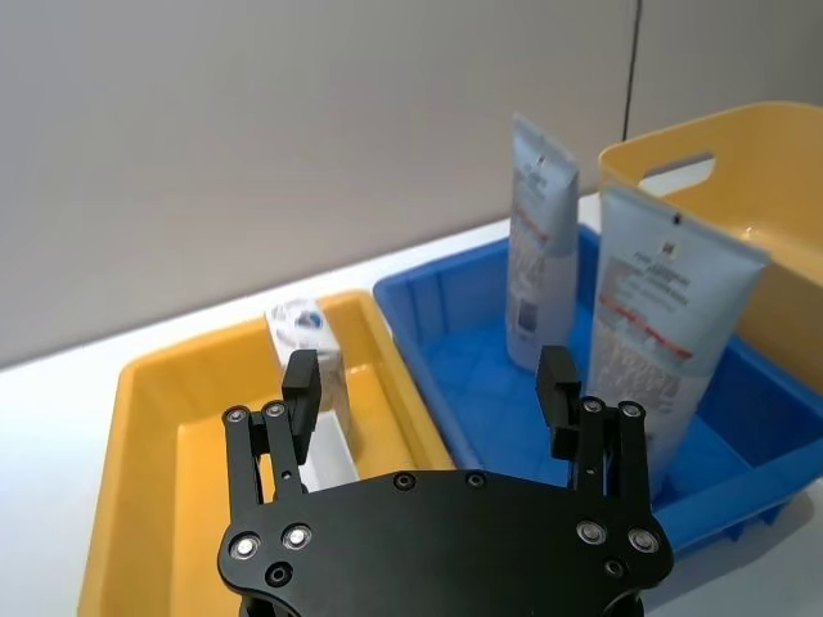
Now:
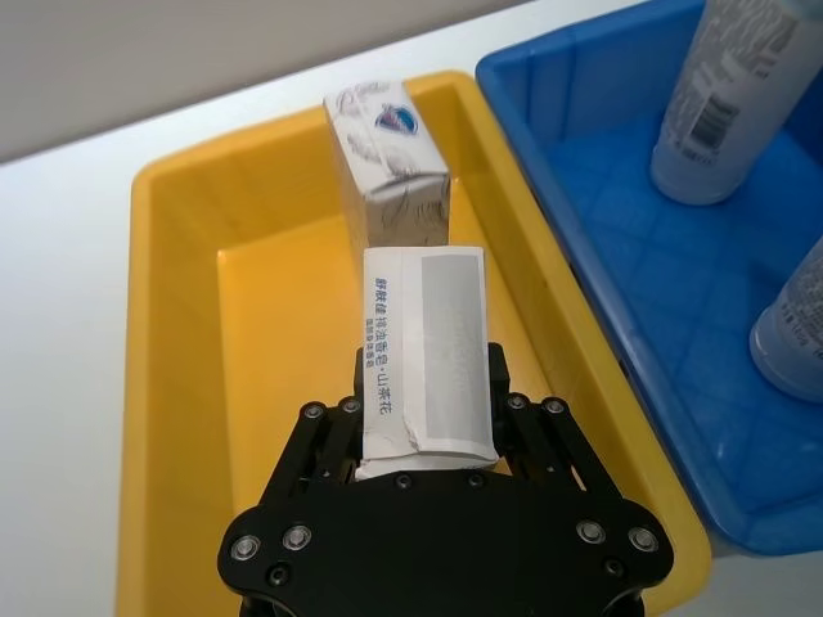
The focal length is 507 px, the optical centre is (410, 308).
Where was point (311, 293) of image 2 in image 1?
hidden
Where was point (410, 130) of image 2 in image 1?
[318, 325]
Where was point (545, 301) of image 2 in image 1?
[416, 438]
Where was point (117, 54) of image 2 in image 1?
[119, 286]
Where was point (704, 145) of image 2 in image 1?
[527, 330]
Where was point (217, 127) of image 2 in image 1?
[189, 336]
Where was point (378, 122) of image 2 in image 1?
[297, 321]
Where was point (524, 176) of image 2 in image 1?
[403, 355]
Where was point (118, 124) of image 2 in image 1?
[109, 335]
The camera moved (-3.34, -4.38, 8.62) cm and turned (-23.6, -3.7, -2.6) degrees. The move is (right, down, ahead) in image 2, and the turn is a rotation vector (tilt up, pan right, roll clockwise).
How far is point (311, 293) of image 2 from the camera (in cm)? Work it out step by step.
Match in image 1: hidden, so can't triangulate
Depth by eye ≈ 28.1 cm
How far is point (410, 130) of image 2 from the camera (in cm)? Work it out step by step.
Match in image 1: (318, 325)
Lens distortion: small
Corrected for the turn = (318, 325) rotated by (23.6, 3.7, 2.6) degrees = (350, 103)
Shift in x = 350 − 410 = -60 px
Pixels from centre = 350 − 410 = -60 px
Depth = (focal length × move right − pixels from centre × move ahead) / shift = (507 × (-3.34) − (-60) × 8.62) / (-60) = (-1693.38 − (-517.2)) / (-60) = -1176.18 / (-60) = 19.6 cm
